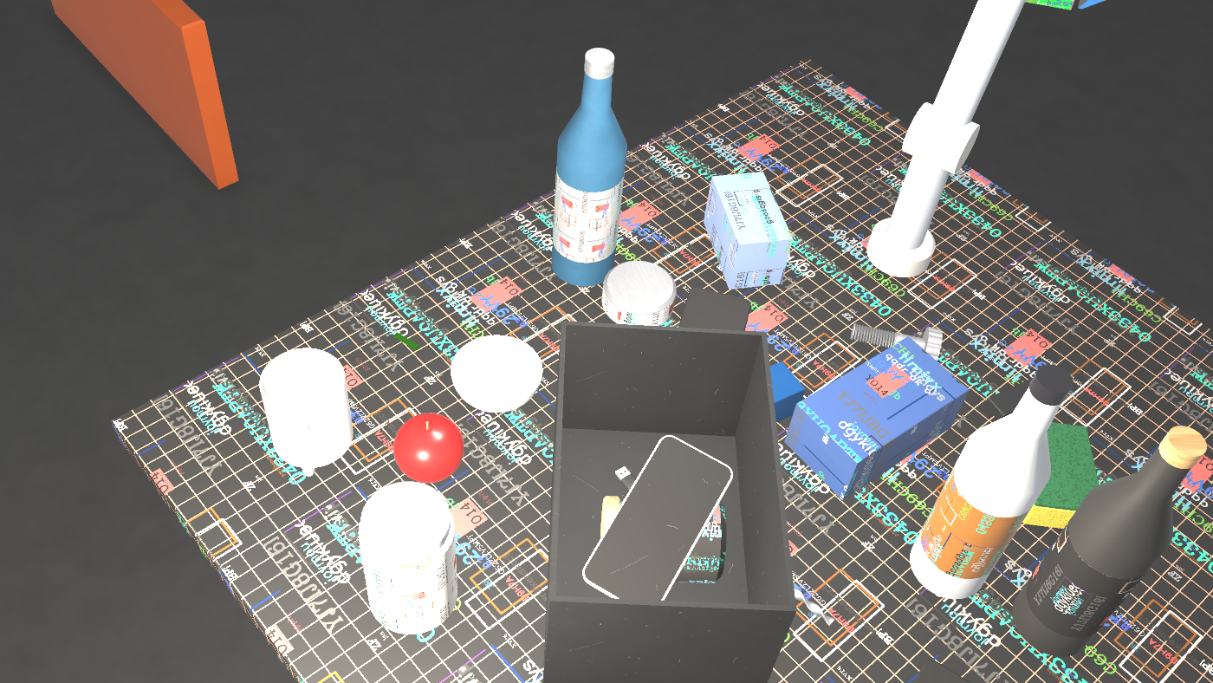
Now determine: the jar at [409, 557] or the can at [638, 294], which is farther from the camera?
can
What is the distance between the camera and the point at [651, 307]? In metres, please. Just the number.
1.35
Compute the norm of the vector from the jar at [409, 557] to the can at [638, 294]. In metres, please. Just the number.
0.48
